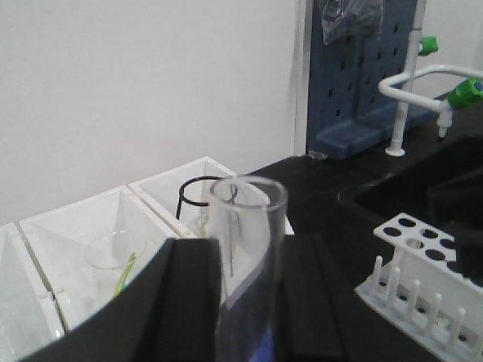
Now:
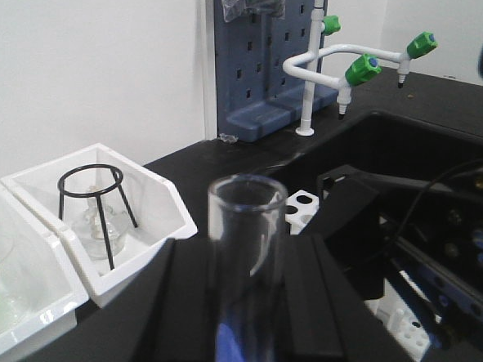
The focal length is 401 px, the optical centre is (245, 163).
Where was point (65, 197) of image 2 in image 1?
[183, 203]
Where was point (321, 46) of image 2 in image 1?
[416, 67]
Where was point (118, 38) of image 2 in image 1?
[226, 61]
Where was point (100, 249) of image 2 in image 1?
hidden
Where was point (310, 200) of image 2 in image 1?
[414, 224]
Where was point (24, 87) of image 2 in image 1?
[148, 104]
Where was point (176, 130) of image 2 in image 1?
[268, 145]
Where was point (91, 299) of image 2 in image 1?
hidden
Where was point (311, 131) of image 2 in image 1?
[402, 152]
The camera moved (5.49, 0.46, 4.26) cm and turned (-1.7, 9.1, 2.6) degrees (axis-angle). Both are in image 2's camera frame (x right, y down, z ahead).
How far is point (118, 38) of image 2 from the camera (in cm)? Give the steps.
In image 1: (226, 61)
Lens distortion: small
With the camera's turn undone = (226, 61) rotated by (1.7, -9.1, -2.6) degrees = (156, 48)
Parallax in x = 156 − 118 = 38 px
Pixels from centre = 156 − 245 = -89 px
Depth = (focal length × move right − pixels from centre × move ahead) ÷ parallax = (401 × 5.49 − (-89) × 4.26) ÷ 38 = (2201.49 − (-379.14)) ÷ 38 = 2580.63 ÷ 38 = 67.9 cm
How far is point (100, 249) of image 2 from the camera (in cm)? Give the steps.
In image 1: hidden, so can't triangulate
Depth ≈ 55.4 cm
